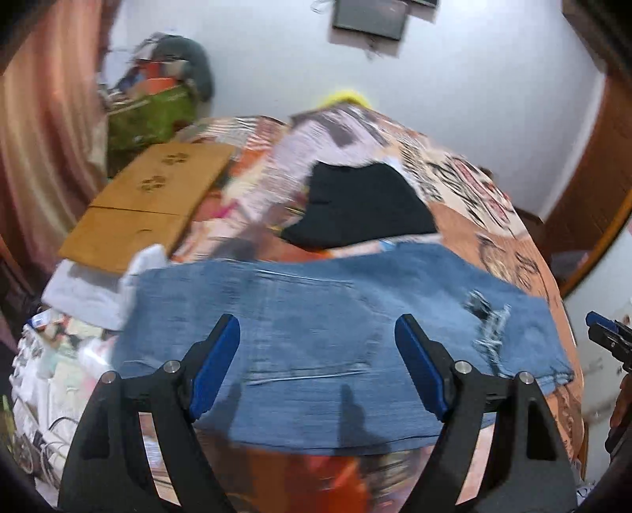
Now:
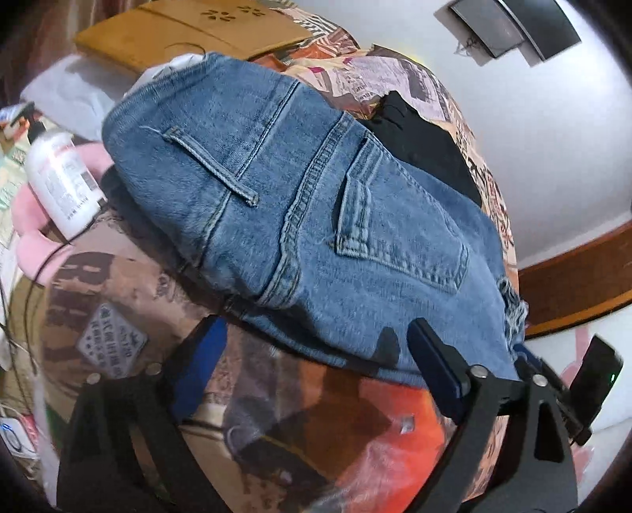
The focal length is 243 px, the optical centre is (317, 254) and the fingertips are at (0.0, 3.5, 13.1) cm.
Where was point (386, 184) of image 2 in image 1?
[279, 307]
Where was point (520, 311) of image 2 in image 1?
[497, 320]
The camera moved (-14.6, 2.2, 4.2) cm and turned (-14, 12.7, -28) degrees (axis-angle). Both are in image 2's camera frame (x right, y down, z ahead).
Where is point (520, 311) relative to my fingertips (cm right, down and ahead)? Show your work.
In image 1: (497, 320)
Lens distortion: too large to triangulate
Depth ≈ 20.9 cm
Right of the camera ≈ 24.5 cm
Down from the camera ≈ 6.8 cm
Offset = (right, down, depth) - fingertips = (24.5, 6.8, 20.9) - (0.0, 3.5, 13.1) = (24.5, 3.3, 7.8) cm
Is that point where the fingertips would close? no
